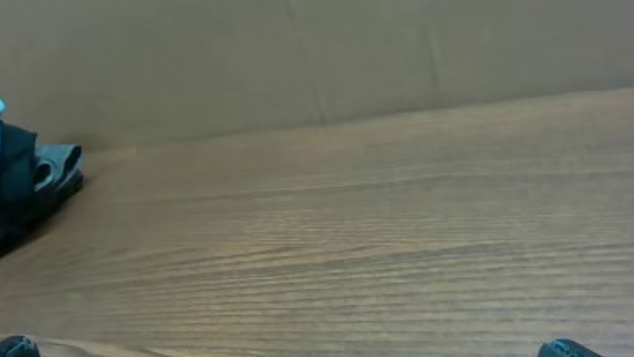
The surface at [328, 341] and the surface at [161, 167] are 41.7 cm apart.
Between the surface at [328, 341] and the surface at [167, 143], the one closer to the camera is the surface at [328, 341].
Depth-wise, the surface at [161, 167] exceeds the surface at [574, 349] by 59.9 cm.
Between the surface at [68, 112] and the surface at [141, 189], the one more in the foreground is the surface at [141, 189].
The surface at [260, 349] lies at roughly 35.9 cm from the camera.
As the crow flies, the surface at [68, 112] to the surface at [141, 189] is 24.4 cm.
